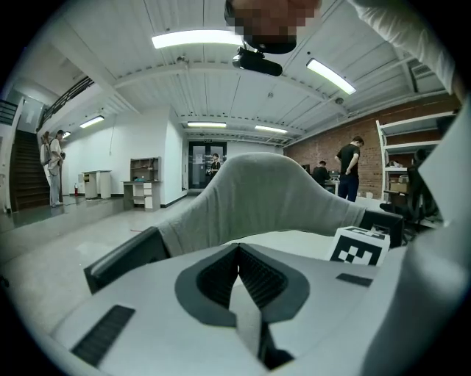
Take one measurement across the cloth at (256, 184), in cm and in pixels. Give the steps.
True size ≈ 25.8 cm
Endpoints: (252, 153), (263, 233)
Size in pixels = √((263 - 252)² + (233 - 153)²) = 81 px
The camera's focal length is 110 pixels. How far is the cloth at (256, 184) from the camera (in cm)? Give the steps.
Depth = focal length · true size / size in pixels = 110 · 25.8 / 81 = 35.0 cm
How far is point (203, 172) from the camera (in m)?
4.40
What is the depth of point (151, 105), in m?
2.17
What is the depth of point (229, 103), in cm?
257.4
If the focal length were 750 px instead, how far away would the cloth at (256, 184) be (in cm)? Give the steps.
Depth = focal length · true size / size in pixels = 750 · 25.8 / 81 = 238.9 cm
